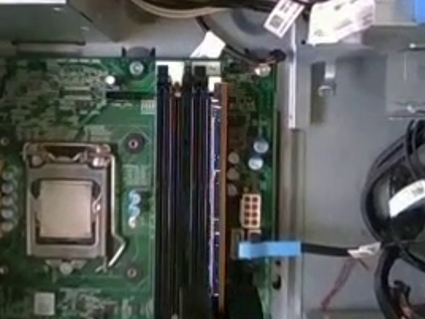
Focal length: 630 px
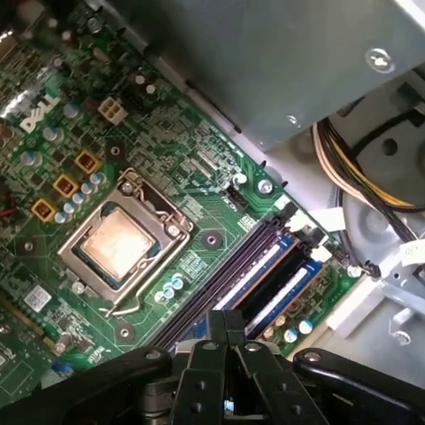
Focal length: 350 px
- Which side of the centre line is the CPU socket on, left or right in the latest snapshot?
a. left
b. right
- a
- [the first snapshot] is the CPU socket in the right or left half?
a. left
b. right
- a
